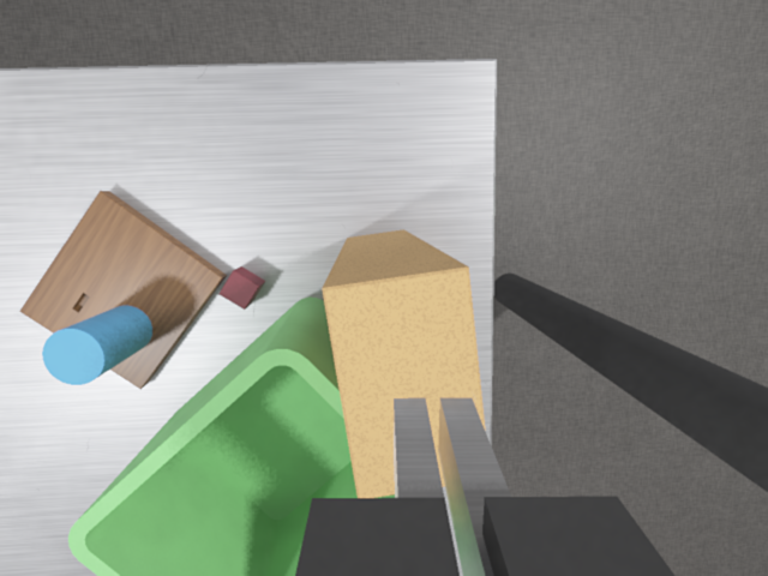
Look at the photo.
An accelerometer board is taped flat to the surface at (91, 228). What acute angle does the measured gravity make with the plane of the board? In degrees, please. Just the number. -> 90
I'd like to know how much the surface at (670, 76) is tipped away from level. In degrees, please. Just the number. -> 0
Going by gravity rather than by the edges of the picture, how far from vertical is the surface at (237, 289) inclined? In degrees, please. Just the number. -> 90
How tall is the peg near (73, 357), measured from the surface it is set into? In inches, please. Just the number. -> 2
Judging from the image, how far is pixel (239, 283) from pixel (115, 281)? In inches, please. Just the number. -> 3
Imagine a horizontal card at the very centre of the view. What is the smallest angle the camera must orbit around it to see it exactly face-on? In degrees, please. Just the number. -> 11
